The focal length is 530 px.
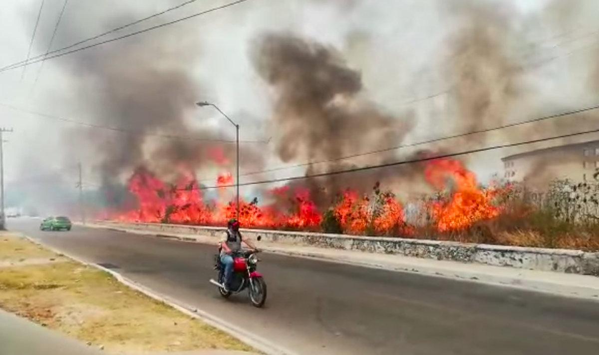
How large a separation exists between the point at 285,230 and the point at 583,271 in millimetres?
15734

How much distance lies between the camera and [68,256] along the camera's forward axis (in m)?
17.1

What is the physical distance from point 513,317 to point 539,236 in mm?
6797

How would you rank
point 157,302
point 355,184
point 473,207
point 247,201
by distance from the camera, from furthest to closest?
point 247,201 > point 355,184 > point 473,207 > point 157,302

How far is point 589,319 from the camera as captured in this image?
7.21 meters

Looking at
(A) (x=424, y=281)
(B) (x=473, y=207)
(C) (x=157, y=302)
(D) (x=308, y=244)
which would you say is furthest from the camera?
(D) (x=308, y=244)

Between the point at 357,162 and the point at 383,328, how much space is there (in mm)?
23658

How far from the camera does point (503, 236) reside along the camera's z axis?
14336 mm

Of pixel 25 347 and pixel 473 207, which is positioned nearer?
pixel 25 347

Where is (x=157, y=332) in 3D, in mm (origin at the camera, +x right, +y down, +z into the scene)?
(-1616, 1761, 6047)

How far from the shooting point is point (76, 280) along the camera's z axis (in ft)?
36.1

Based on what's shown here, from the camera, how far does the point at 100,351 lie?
16.8 ft

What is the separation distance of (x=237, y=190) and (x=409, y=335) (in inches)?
814

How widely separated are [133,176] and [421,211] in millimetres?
34943

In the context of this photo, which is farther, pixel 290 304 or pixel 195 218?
pixel 195 218

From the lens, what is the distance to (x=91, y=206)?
222 feet

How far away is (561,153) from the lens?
20875 millimetres

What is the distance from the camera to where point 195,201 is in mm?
41031

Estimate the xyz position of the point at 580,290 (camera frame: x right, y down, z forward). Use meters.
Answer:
(4.93, 1.98, 9.32)

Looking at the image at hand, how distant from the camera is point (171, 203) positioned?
43219 mm

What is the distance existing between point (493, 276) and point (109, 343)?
8.21 m

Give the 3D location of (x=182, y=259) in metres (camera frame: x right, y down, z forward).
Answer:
(-3.66, 2.56, 16.61)

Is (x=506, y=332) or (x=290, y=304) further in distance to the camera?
(x=290, y=304)
